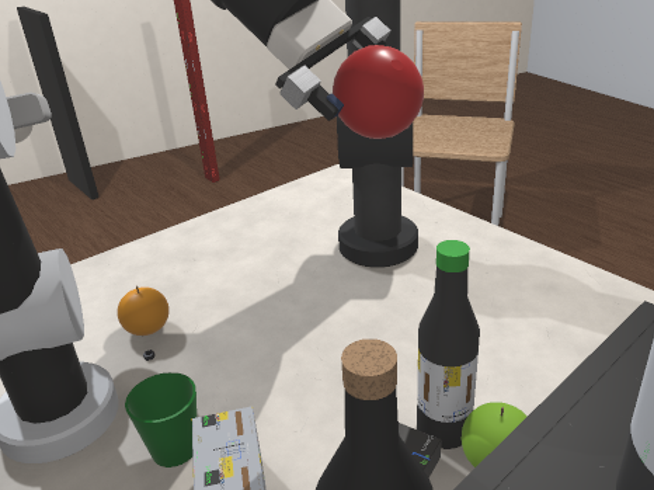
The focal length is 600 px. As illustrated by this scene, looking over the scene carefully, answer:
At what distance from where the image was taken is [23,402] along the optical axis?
649 mm

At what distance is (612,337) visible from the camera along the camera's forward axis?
1.309 feet

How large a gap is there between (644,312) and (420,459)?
27.4cm

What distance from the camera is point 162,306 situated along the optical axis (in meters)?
0.822

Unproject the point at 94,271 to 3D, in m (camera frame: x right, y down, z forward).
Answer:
(-0.378, 0.044, 0.995)

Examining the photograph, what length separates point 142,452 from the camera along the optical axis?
663 mm

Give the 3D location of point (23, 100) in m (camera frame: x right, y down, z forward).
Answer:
(-0.345, -0.164, 0.694)

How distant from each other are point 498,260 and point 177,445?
1.849 ft

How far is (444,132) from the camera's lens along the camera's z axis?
242.9cm

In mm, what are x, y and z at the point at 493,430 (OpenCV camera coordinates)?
(159, 177, 574)

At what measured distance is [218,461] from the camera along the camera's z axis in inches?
21.56

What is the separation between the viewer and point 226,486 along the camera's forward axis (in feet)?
1.718

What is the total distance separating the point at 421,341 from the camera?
0.590 m

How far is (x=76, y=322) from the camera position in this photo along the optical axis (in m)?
0.634

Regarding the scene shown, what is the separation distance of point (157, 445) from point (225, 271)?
386mm
